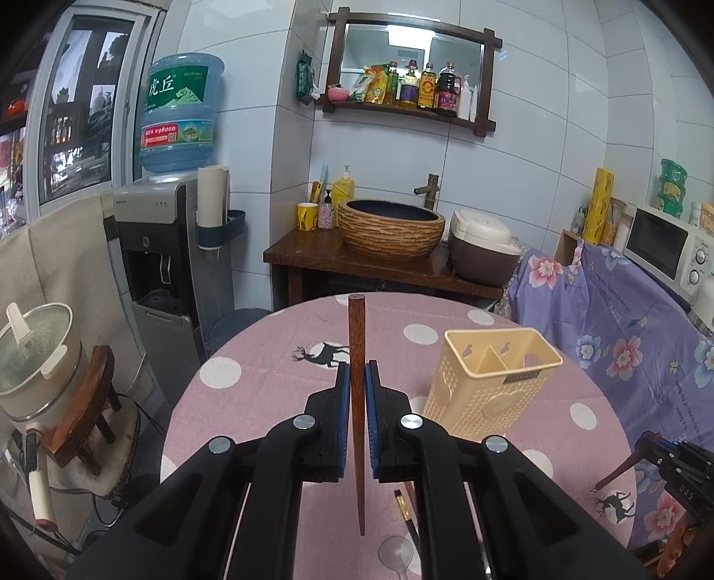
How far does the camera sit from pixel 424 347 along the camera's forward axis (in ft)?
1.650

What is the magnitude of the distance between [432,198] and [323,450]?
1.136 meters

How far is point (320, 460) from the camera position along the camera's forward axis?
63 millimetres

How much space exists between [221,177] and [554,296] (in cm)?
106.4

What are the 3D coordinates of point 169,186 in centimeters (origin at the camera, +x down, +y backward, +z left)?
(-29.9, -55.3, 49.9)

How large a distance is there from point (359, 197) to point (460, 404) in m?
1.084

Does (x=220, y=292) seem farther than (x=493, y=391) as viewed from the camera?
Yes

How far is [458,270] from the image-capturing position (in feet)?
2.674

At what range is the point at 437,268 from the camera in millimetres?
869

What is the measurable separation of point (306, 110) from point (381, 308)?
876mm

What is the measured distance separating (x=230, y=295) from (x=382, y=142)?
2.947ft

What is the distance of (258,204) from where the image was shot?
838mm

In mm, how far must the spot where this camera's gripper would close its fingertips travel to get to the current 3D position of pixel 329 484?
219

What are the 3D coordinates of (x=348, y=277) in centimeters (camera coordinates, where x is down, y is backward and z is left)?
(-8.5, -106.9, 3.6)

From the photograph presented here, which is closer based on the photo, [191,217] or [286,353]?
[286,353]

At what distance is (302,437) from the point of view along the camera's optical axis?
0.068m

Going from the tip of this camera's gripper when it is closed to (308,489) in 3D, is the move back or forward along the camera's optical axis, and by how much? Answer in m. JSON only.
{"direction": "forward", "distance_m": 0.118}

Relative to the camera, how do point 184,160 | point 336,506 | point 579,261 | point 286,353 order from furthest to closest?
point 579,261
point 184,160
point 286,353
point 336,506

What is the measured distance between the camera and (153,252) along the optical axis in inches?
25.60

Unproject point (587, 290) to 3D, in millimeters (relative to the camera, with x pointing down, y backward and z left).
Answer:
(-36, -816, -923)

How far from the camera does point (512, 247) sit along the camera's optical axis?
725 mm

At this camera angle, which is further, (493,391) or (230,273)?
(230,273)

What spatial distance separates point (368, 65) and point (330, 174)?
0.560 m

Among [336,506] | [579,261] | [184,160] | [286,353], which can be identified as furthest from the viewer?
[579,261]

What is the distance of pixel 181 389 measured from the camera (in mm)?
926

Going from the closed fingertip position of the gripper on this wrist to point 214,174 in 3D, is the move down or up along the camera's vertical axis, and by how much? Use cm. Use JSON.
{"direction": "up", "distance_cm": 36.2}

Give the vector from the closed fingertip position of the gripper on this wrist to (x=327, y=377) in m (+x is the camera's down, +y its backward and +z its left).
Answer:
(0.086, -0.284, 0.047)
